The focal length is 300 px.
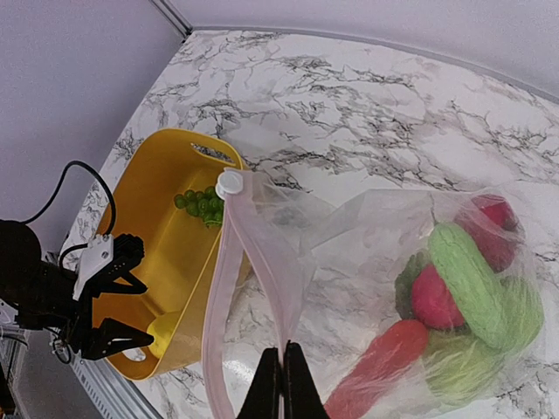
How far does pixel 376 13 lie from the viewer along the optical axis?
0.40 metres

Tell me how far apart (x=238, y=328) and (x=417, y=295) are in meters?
0.23

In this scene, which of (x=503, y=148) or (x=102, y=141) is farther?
(x=102, y=141)

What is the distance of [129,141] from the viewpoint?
0.63 meters

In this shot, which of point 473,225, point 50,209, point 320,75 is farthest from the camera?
point 50,209

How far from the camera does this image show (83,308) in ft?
0.85

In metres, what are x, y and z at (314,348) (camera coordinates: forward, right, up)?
(0.334, 0.050, -0.171)

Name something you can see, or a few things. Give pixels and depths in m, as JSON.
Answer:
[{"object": "bag", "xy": [358, 236], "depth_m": 0.365}]

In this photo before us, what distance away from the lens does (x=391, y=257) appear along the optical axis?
341 mm

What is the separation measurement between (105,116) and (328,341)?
27.93 inches

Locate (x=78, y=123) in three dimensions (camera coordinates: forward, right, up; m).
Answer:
(0.610, -0.472, 0.203)

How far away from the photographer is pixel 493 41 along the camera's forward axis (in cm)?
30.2

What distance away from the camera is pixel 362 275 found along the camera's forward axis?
35.0 centimetres

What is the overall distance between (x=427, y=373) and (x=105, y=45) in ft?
2.87

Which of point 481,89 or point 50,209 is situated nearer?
point 481,89

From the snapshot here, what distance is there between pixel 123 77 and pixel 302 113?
1.688ft

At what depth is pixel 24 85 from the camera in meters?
0.47

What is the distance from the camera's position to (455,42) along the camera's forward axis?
35.0cm
